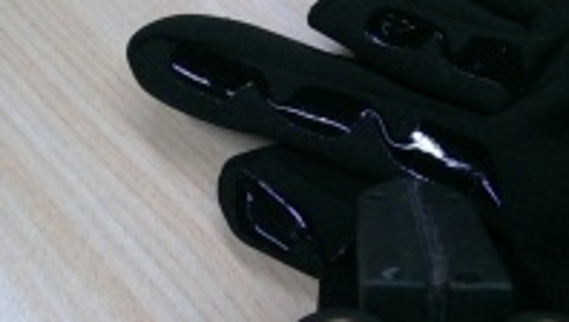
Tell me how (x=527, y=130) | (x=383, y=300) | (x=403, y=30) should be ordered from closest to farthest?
1. (x=383, y=300)
2. (x=527, y=130)
3. (x=403, y=30)

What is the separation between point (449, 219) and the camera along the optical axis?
0.279ft

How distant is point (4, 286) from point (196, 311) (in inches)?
1.44

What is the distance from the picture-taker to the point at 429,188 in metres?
0.093

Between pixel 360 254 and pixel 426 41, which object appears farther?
pixel 426 41

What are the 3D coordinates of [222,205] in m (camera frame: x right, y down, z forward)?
(-0.011, 0.009, 0.122)

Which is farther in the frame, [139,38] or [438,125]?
[139,38]

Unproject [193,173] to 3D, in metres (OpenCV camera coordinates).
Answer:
(-0.018, 0.003, 0.128)

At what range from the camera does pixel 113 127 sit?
0.134m

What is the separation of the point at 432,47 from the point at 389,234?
0.048 m

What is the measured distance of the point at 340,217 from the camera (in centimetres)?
9.5

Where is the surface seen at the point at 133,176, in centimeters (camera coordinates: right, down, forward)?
(-3.0, 0.3, 12.9)

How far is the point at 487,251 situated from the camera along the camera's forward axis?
0.077 m

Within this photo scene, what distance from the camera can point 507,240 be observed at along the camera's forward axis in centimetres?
9.2

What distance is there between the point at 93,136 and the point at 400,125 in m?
0.066

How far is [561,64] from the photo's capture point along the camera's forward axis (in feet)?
0.372

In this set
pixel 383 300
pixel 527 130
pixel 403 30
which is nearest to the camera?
pixel 383 300

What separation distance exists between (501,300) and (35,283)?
0.087 metres

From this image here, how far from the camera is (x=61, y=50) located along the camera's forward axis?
14.5cm

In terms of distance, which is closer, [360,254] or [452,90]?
[360,254]

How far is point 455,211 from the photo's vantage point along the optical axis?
0.285 ft

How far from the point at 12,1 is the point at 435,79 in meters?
0.100
